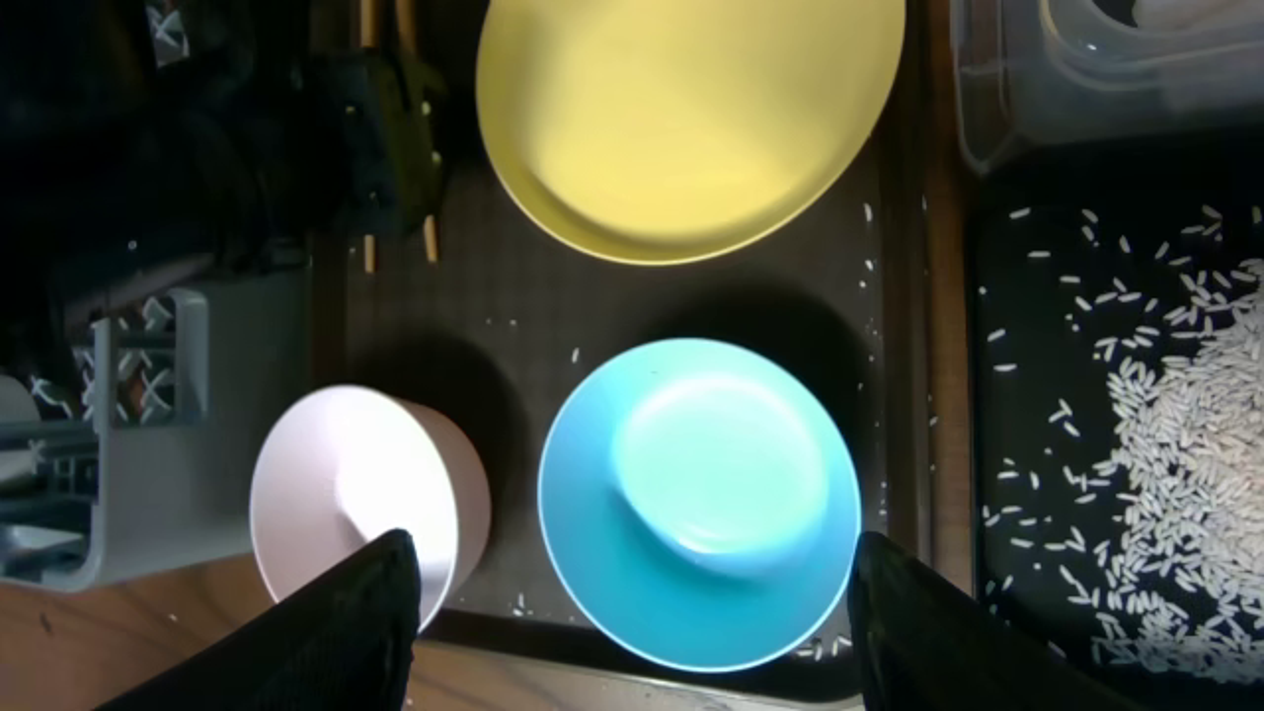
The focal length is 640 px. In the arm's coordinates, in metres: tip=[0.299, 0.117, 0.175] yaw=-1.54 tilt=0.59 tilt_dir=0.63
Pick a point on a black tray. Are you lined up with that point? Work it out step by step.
Black tray: at (1142, 180)
Going straight down, the gripper lands at: (781, 460)
Gap right in the picture ≈ 0.126 m
Gap up in the picture ≈ 0.104 m
Picture right, in the arm's axes = (cos(yaw), sin(yaw)) = (cos(-1.54), sin(-1.54)) = (0.031, -1.000)
Picture up, in the arm's axes = (-sin(yaw), cos(yaw)) = (1.000, 0.031)
Move = gap right × picture right + gap up × picture up = 0.126 × (0.031, -1.000) + 0.104 × (1.000, 0.031) = (0.108, -0.123) m
Goal = tip + move = (0.299, 0.117) + (0.108, -0.123) = (0.407, -0.006) m
Length of the move = √(0.108² + (-0.123)²) = 0.164 m
Lined up (within 0.02 m)? 0.164 ≥ 0.02, so no
